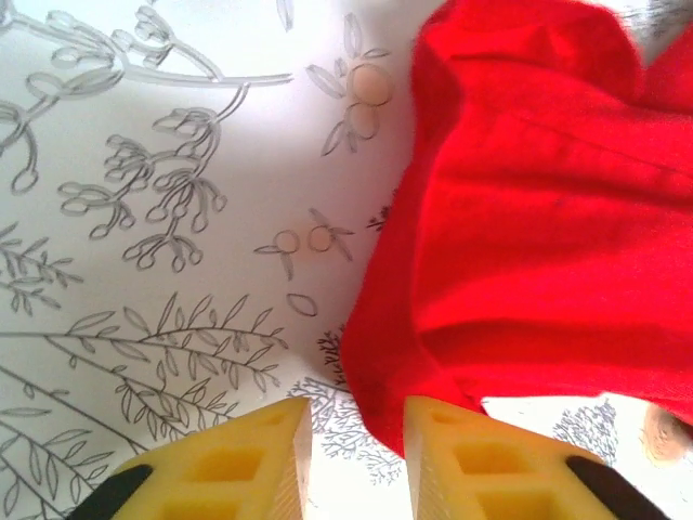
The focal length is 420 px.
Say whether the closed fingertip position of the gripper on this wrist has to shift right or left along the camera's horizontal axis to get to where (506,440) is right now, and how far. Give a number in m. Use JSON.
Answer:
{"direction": "right", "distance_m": 0.024}

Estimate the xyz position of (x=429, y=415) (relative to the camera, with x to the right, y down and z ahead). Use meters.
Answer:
(0.015, 0.029, 0.079)

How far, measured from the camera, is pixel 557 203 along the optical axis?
0.13m

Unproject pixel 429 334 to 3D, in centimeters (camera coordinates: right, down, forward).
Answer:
(2.2, 2.0, 11.6)

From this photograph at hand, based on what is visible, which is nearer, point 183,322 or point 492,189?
point 183,322

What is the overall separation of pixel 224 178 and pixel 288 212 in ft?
0.06

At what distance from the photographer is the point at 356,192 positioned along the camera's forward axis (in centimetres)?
11.3

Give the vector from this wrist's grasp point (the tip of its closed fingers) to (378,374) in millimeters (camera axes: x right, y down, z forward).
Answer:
(5, -5, 14)

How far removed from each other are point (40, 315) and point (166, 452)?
1.71 inches

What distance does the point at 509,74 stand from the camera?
123mm

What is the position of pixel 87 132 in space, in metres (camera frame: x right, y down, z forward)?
(-0.055, -0.027, 0.087)

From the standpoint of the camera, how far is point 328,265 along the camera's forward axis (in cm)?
11.2

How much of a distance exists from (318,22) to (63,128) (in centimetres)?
6.4

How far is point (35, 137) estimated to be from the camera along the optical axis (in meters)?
0.08

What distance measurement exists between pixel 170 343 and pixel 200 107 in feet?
0.18

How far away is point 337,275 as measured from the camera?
4.45 inches

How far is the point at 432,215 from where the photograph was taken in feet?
0.39

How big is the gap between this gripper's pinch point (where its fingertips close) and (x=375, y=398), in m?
0.02

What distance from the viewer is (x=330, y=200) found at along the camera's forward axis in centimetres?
11.0

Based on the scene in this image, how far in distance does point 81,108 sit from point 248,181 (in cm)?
3.7

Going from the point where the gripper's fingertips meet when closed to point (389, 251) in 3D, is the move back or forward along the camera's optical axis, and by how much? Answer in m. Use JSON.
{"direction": "forward", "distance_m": 0.021}

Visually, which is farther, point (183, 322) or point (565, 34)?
point (565, 34)

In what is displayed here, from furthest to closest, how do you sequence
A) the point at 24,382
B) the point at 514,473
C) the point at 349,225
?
the point at 349,225, the point at 24,382, the point at 514,473

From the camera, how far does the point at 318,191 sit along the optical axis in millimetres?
109

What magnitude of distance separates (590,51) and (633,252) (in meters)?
0.07

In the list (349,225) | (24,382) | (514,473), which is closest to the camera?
(514,473)

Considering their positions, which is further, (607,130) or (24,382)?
(607,130)
